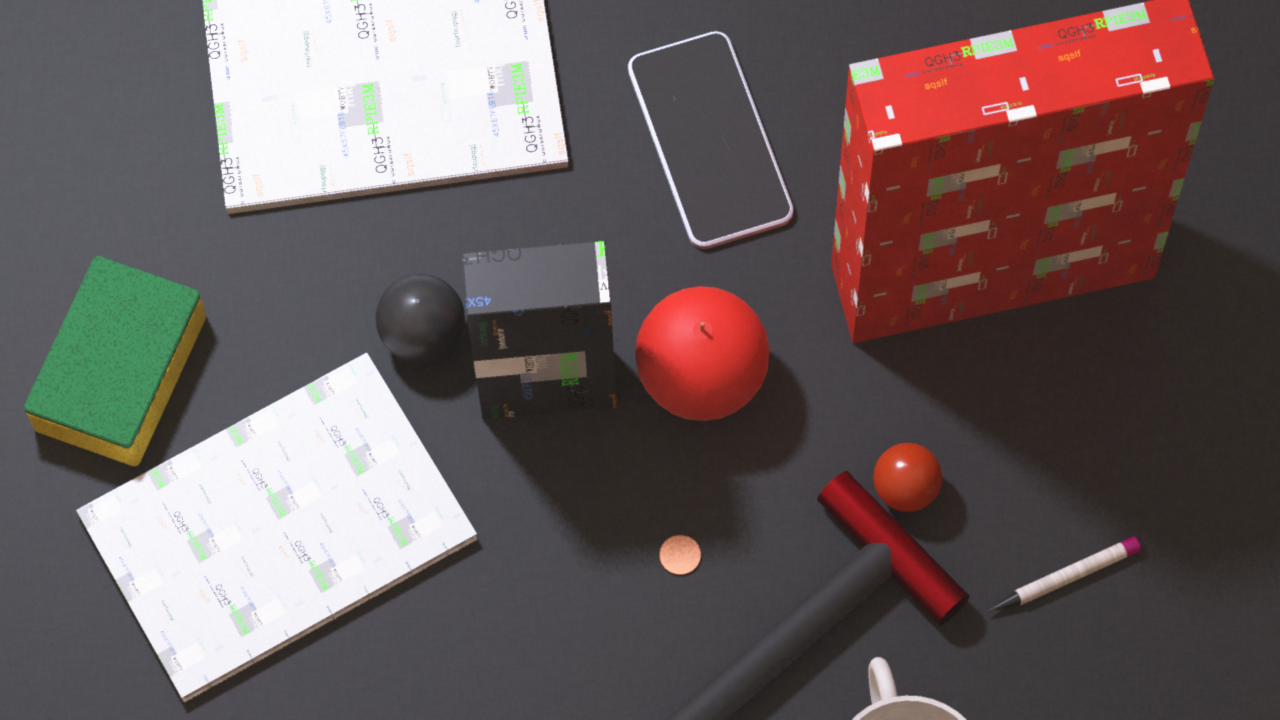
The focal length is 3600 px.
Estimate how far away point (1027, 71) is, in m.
2.052
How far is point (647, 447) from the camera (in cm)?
227.6
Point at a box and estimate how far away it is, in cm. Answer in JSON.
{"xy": [1015, 166], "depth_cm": 210.0}
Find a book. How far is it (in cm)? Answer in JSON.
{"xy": [378, 96], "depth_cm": 236.0}
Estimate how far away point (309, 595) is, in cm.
223.0
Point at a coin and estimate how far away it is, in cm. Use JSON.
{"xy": [680, 555], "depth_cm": 224.6}
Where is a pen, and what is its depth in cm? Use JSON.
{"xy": [1070, 573], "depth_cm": 223.0}
